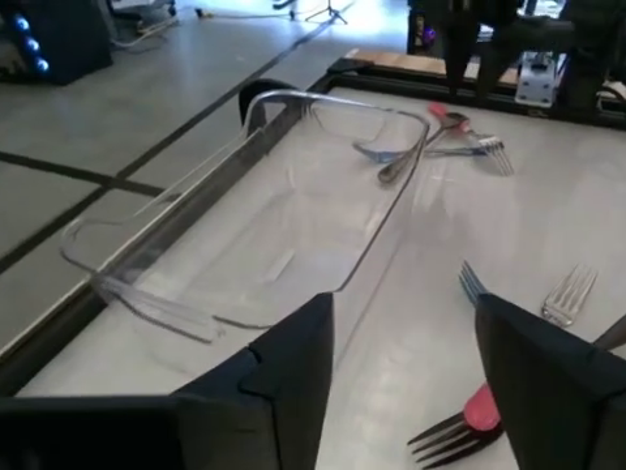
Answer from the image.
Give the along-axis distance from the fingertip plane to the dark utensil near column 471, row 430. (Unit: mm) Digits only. 121
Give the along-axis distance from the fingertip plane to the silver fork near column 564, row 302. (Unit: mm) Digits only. 235
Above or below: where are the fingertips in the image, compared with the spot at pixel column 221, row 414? Above
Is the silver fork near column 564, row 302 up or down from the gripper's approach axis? down
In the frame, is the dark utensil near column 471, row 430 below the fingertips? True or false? True
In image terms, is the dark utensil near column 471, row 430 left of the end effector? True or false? False
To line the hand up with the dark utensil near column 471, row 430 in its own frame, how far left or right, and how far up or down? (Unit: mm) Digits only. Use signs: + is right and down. (59, 157)
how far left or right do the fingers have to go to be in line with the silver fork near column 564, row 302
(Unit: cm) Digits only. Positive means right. 16.4
